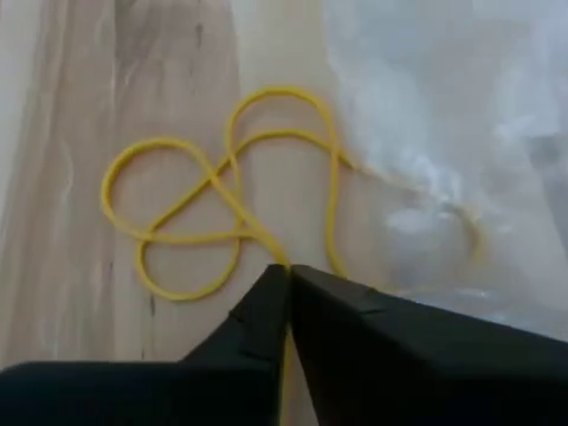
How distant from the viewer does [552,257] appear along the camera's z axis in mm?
109

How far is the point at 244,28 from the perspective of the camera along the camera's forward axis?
12.1cm

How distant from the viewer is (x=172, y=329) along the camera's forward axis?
98mm

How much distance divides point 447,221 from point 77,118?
0.367 feet

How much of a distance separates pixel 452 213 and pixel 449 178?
0.010 metres

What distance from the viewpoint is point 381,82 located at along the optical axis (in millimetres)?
120

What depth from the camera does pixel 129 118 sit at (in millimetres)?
112

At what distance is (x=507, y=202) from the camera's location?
0.374 ft

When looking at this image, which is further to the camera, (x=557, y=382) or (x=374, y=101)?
(x=374, y=101)

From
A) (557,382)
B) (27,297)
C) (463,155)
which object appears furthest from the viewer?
(463,155)

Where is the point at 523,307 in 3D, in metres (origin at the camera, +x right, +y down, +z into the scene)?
(0.062, 0.024, 0.104)

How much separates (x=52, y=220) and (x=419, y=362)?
0.323 ft

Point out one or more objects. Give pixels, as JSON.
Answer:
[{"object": "yellow rubber band", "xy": [211, 202]}]

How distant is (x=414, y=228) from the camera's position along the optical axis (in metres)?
0.110

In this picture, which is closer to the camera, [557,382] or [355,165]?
[557,382]

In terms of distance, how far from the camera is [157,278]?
0.101 m

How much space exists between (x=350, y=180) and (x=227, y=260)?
0.138ft

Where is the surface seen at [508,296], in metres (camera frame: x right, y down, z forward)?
(0.058, 0.022, 0.105)
